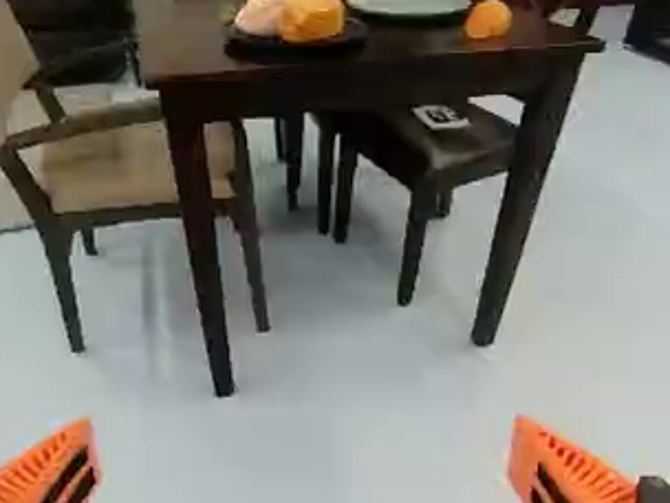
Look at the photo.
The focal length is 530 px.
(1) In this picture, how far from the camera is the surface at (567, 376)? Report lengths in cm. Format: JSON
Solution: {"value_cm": 133}
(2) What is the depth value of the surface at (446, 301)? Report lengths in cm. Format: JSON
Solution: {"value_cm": 155}
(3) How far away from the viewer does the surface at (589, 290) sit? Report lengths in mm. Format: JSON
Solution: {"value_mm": 1634}
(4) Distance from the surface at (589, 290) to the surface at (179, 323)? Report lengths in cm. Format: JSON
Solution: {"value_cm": 122}
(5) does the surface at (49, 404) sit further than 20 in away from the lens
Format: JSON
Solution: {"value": true}
